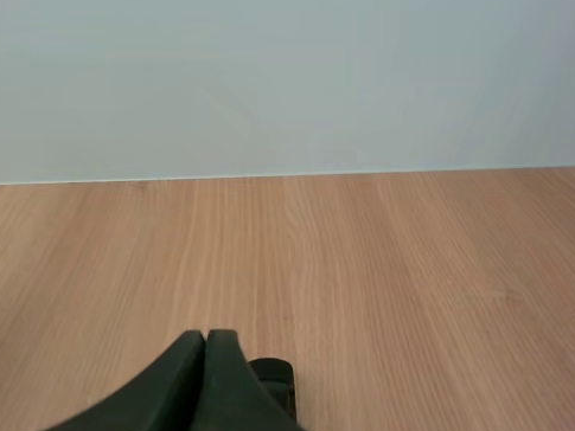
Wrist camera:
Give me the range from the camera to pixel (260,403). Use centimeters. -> About 7.7 centimeters
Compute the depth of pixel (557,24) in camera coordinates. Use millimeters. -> About 368 millimeters
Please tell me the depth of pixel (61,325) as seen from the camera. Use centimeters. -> About 28.2 centimeters
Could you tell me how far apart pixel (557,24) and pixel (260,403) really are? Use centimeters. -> About 40.3 centimeters
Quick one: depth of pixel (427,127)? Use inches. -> About 16.2 inches
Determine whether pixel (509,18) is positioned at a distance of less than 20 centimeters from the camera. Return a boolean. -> False
